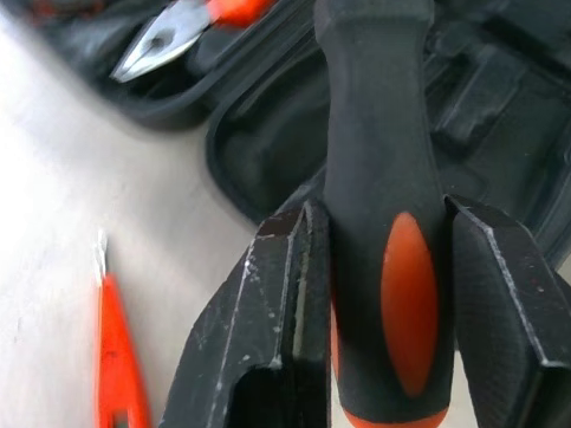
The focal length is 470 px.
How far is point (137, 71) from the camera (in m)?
0.19
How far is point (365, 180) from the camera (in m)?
0.09
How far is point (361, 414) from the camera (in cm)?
8.6
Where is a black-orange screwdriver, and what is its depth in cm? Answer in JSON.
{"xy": [391, 341], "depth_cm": 8.2}
